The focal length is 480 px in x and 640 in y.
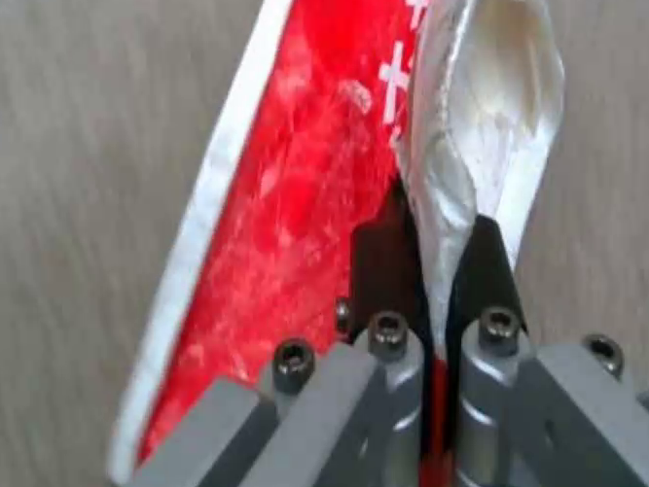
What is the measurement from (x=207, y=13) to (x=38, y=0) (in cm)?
4.8

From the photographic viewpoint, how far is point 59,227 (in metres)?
0.12

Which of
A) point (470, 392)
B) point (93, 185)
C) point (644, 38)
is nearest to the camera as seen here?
point (470, 392)

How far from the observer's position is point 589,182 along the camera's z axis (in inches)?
5.68

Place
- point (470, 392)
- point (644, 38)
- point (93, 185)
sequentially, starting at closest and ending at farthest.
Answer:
point (470, 392) → point (93, 185) → point (644, 38)

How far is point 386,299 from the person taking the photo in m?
0.11

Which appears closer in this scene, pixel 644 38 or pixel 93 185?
pixel 93 185

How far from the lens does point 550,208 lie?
0.14 m

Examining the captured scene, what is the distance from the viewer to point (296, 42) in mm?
156

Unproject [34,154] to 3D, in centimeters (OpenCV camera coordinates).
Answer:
(-7.4, -1.8, 12.8)

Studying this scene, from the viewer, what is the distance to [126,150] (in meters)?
0.13

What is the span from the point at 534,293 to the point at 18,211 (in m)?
0.14

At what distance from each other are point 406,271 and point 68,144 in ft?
0.30

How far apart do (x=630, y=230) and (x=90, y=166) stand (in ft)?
0.52

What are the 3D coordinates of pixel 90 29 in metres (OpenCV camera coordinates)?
(-0.069, -0.048, 0.144)

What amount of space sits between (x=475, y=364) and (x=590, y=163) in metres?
0.09

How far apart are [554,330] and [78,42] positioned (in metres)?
0.15

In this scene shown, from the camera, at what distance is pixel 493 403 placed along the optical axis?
9.0cm

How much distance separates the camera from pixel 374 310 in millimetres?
103

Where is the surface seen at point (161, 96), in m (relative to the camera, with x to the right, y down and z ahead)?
(-0.047, -0.032, 0.140)

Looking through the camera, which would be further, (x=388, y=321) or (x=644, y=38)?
(x=644, y=38)

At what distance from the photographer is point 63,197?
125mm

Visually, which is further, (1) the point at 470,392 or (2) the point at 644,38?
(2) the point at 644,38
